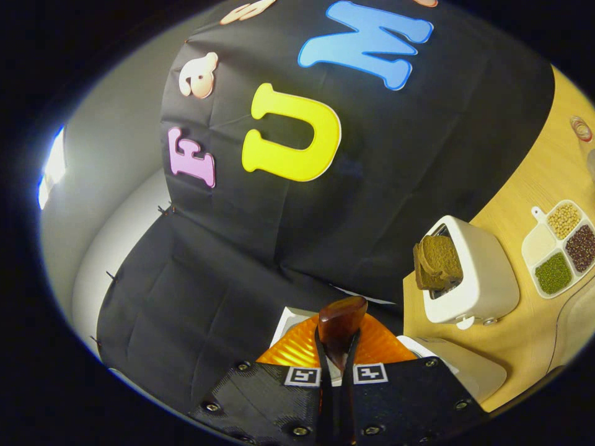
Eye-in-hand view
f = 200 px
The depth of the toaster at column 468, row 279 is 0.202m.
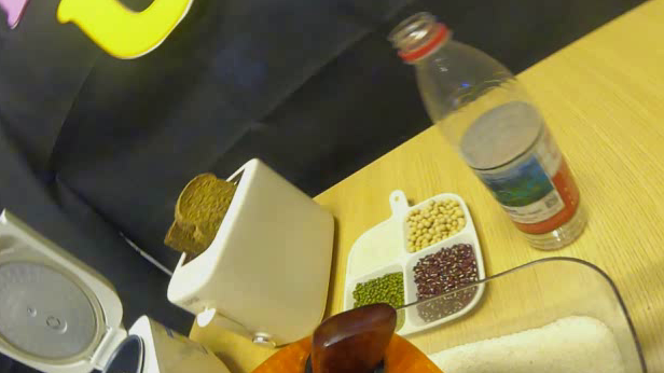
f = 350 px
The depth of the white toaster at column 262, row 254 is 0.346m.
